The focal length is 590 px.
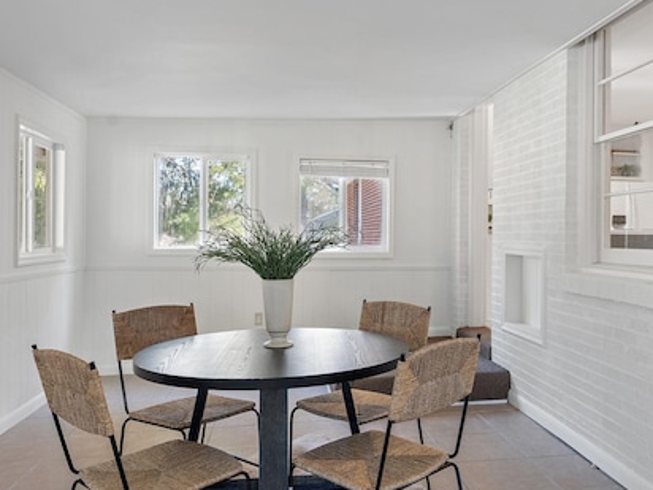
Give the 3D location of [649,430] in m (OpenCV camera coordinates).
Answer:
(1.50, 0.87, 2.91)

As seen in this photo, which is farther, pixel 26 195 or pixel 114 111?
pixel 114 111

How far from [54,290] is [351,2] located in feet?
10.8

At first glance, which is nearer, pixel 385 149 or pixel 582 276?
pixel 582 276

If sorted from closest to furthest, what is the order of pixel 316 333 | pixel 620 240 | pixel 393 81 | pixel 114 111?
pixel 316 333 < pixel 620 240 < pixel 393 81 < pixel 114 111

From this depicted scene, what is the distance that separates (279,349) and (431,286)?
3490 mm

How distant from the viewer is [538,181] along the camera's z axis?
400 centimetres

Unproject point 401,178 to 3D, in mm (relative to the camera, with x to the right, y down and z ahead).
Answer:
(704, -634, 5676)

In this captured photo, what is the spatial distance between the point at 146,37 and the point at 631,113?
2.64 meters

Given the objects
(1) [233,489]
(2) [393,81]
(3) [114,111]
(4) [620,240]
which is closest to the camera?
(1) [233,489]

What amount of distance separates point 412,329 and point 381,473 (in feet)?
4.34

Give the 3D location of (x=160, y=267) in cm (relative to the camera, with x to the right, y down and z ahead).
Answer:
(-154, 21, 537)

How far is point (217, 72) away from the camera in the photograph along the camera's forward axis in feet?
12.7

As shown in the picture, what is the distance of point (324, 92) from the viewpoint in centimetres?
448

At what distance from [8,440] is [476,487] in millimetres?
2768

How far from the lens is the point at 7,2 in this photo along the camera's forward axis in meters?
2.62

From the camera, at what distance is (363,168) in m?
5.63

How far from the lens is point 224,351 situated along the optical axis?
239 centimetres

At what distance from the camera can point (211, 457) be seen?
2099 millimetres

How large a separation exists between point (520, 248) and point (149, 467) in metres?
3.03

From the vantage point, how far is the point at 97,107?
4.88m

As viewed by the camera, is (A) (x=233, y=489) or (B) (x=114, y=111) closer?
(A) (x=233, y=489)

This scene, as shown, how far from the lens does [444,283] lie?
18.8 feet
